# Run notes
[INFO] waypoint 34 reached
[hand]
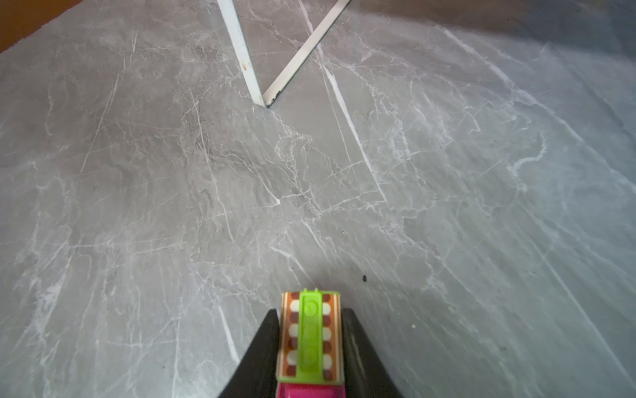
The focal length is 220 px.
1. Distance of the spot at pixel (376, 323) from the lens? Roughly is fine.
approximately 11cm
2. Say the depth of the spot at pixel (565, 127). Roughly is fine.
approximately 15cm
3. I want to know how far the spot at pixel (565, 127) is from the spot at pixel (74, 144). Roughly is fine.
approximately 39cm
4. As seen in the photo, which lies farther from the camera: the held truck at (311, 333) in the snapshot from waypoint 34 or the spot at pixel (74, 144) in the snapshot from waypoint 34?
the spot at pixel (74, 144) in the snapshot from waypoint 34
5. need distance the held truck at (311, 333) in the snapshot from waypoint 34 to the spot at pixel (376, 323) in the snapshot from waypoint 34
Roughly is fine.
approximately 5cm
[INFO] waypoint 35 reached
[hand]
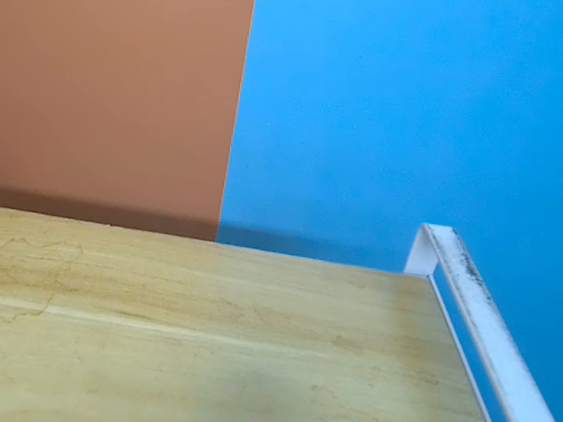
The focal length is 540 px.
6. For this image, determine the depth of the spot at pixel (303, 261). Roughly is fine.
approximately 24cm
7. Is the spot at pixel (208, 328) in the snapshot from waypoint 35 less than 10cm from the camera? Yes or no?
no
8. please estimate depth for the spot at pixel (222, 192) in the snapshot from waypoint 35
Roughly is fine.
approximately 38cm
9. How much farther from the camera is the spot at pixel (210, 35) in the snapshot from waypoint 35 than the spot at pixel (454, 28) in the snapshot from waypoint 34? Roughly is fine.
11cm
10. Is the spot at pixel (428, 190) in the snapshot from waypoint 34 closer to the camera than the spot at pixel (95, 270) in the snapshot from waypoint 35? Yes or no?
yes
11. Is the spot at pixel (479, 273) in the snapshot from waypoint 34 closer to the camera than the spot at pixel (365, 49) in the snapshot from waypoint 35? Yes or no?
yes
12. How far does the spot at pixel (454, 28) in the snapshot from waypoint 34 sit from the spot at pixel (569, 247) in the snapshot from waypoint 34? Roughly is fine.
approximately 19cm
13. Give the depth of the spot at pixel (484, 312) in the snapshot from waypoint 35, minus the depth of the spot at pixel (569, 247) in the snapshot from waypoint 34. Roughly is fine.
8cm
